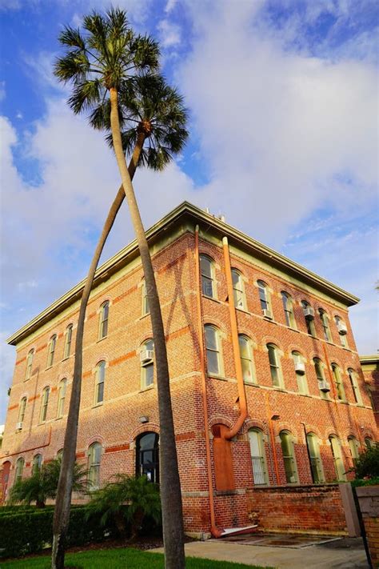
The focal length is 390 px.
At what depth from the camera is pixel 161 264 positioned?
58.4 feet

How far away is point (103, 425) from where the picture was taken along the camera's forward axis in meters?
17.7

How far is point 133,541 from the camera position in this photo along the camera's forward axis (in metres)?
11.7

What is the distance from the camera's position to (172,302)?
16312mm

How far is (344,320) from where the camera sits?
24938 mm

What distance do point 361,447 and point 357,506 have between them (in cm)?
1133

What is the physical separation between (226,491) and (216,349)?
196 inches

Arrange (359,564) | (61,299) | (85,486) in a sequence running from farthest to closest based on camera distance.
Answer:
1. (61,299)
2. (85,486)
3. (359,564)

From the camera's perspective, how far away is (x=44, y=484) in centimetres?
1460

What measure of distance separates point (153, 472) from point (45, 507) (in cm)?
463

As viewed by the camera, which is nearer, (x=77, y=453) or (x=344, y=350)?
(x=77, y=453)

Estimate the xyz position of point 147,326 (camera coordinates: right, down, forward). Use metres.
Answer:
(-1.82, 1.84, 17.11)

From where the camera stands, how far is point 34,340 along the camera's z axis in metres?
27.3

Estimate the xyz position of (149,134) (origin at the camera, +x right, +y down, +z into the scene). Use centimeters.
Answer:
(-140, -517, 1364)

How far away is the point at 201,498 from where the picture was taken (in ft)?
40.2

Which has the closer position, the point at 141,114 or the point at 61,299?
the point at 141,114

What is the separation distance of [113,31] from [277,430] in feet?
51.2

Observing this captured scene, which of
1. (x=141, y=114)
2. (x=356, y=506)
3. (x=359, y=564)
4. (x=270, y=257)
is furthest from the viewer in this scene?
(x=270, y=257)

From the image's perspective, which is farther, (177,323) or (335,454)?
(335,454)

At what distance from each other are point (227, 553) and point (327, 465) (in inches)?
399

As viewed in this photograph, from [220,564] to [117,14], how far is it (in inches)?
596

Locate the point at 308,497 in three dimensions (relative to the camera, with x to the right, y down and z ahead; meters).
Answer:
(3.62, 6.48, 12.02)

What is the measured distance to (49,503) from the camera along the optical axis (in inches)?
774
